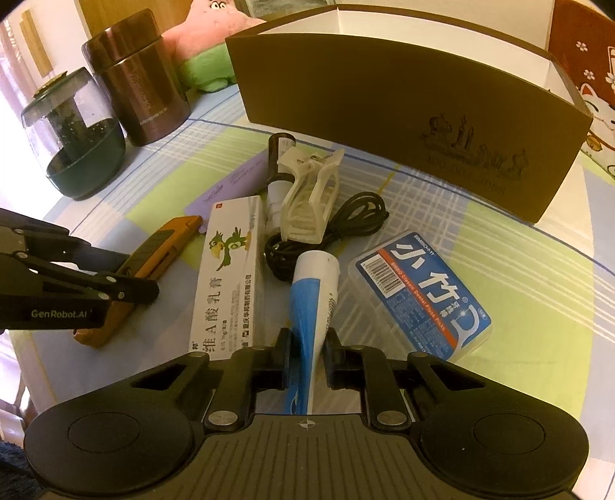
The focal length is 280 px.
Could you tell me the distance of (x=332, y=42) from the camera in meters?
0.178

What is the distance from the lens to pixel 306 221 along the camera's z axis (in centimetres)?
18.0

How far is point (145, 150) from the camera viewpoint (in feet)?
1.106

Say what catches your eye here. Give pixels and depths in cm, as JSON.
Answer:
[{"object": "blue-and-white tube", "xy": [313, 300], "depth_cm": 13.6}, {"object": "open brown box", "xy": [415, 126], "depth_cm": 20.5}, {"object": "white ointment carton", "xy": [227, 280], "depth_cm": 17.1}]

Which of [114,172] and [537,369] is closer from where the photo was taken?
[537,369]

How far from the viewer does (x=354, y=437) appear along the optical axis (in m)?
0.051

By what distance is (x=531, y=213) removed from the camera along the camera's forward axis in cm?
18.9

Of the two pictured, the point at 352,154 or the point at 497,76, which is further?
the point at 352,154

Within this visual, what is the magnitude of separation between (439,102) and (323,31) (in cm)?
29.4

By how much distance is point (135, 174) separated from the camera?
306 mm

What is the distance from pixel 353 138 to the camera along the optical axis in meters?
0.259

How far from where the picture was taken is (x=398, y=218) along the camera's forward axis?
0.716 ft

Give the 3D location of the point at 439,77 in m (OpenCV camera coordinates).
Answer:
(0.094, -0.134, 0.156)

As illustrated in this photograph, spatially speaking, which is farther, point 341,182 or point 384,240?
point 341,182

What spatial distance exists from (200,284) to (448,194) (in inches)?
8.35

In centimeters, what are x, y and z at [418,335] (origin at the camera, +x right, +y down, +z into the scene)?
(5.6, 3.5, 13.4)

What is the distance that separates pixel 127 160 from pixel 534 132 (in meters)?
0.461

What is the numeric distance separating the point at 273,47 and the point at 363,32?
0.246 m
